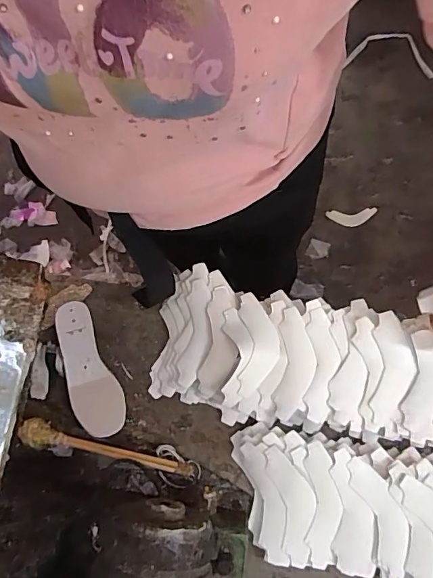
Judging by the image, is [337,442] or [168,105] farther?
[337,442]

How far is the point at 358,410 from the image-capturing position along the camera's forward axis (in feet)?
1.547

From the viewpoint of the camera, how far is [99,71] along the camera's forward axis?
0.207m

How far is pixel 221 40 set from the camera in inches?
7.41

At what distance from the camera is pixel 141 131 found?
254mm

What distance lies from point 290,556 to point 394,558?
0.102 meters

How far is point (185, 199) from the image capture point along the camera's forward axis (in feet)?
1.164

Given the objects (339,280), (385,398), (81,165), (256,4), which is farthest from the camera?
(339,280)

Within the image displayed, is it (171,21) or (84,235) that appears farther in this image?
(84,235)

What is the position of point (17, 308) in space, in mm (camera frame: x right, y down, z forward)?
(-142, 14, 319)

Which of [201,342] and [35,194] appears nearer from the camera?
[201,342]

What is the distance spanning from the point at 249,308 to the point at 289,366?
7.6 cm

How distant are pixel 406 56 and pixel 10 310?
1.438 meters

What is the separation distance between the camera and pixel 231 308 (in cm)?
49.9

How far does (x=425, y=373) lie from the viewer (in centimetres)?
46.9

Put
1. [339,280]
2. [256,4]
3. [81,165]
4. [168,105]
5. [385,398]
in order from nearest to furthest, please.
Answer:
[256,4] < [168,105] < [81,165] < [385,398] < [339,280]

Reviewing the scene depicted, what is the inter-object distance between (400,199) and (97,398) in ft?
3.514

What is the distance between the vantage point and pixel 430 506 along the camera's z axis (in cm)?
44.4

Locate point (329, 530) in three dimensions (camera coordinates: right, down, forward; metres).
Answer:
(0.115, 0.244, 0.452)

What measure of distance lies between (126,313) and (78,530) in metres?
0.227

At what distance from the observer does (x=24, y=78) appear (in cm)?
21.9

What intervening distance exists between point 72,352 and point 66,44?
14.66 inches

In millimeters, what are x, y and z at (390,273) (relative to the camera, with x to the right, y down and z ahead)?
(476, -42, 1225)
